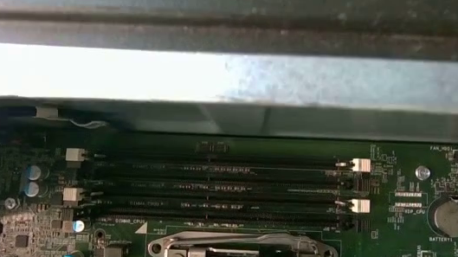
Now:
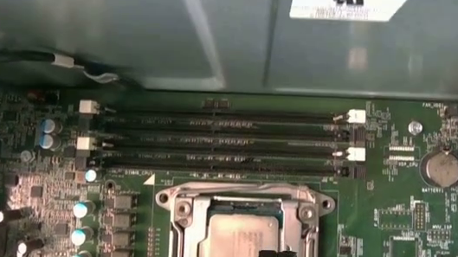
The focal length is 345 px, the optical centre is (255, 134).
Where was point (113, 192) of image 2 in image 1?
[103, 242]
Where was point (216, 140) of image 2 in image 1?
[212, 187]
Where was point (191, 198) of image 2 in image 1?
[186, 250]
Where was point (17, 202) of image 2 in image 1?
[1, 253]
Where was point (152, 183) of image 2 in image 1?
[145, 231]
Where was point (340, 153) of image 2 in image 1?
[343, 203]
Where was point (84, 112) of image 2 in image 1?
[71, 160]
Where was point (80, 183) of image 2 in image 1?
[67, 232]
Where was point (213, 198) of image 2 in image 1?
[208, 250]
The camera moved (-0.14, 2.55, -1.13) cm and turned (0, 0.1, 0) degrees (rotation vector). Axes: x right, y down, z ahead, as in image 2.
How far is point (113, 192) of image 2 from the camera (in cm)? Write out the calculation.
Match in image 1: (103, 242)
Lens distortion: small
Without the rotation = (103, 242) rotated by (0, -0.1, 0) degrees = (102, 242)
Shift in y = 242 - 192 = 50 px
Pixels from centre = 242 - 134 = 108 px
Depth = (focal length * move down - pixels from centre * move ahead) / shift = (345 * 2.55 - 108 * (-1.13)) / 50 = (879.75 - (-122.04)) / 50 = 1001.79 / 50 = 20.0 cm
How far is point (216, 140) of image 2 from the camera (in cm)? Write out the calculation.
Match in image 1: (212, 187)
Lens distortion: small
Without the rotation = (212, 187) rotated by (0, -0.1, 0) degrees = (211, 187)
Shift in y = 187 - 140 = 47 px
Pixels from centre = 187 - 134 = 53 px
Depth = (focal length * move down - pixels from centre * move ahead) / shift = (345 * 2.55 - 53 * (-1.13)) / 47 = (879.75 - (-59.89)) / 47 = 939.64 / 47 = 20.0 cm
